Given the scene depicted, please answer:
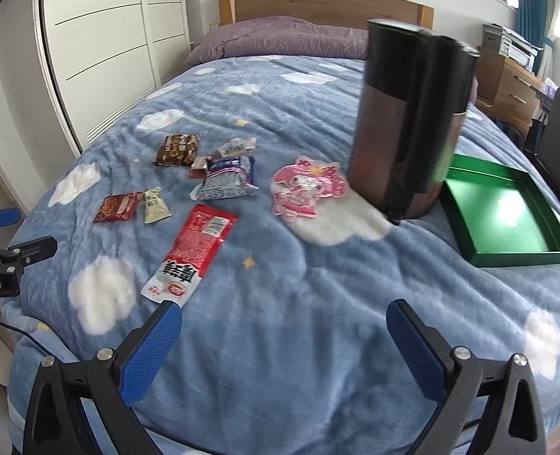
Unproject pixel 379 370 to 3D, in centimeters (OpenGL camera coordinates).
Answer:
(8.9, -12.9, -17.7)

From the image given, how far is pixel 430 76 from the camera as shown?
0.126 meters

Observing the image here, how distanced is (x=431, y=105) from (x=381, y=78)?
0.085m

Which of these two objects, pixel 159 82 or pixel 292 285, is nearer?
pixel 292 285

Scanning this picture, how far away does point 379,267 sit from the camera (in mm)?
245

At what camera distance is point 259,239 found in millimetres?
275

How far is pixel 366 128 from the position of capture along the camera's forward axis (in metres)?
0.261

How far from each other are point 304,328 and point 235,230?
0.141 m

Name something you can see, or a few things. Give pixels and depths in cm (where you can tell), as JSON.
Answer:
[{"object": "green tray", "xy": [500, 219]}, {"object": "pink packet", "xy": [307, 192], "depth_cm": 31.4}, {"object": "kettle", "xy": [410, 121]}]

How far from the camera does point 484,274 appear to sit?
0.217 metres

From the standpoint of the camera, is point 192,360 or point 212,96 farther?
point 212,96

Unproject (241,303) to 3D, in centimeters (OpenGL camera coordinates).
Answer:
(-3.8, -7.5, -23.0)

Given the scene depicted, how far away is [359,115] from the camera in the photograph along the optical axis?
0.276 m

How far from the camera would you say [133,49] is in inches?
35.39

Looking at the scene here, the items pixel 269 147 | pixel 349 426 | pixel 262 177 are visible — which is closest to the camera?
pixel 349 426

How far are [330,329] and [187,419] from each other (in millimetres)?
163

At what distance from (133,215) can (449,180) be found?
521mm

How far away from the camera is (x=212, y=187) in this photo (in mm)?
306
